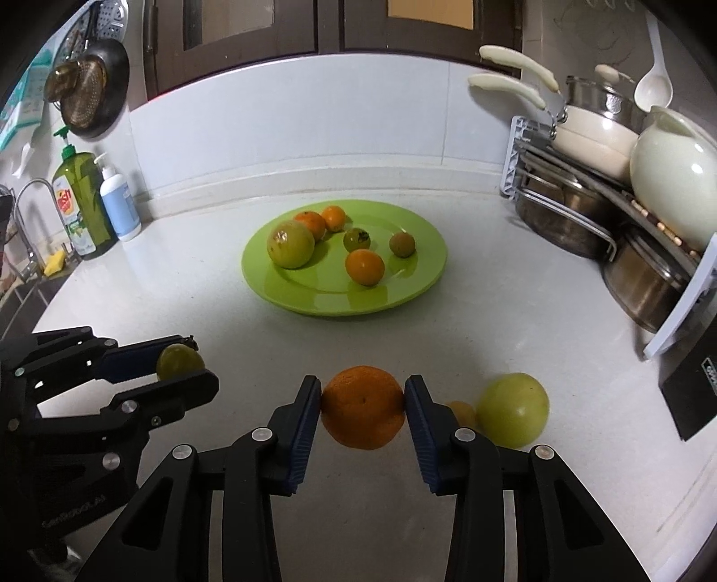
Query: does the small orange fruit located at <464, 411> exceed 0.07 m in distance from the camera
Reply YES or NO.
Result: YES
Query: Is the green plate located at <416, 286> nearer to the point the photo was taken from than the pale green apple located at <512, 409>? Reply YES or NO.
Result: NO
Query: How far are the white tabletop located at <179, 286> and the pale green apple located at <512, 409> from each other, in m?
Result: Approximately 0.342 m
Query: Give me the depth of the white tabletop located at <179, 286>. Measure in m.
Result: Approximately 0.273 m
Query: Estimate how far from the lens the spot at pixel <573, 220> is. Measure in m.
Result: Approximately 0.265 m
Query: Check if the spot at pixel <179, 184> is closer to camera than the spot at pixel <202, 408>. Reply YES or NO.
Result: NO
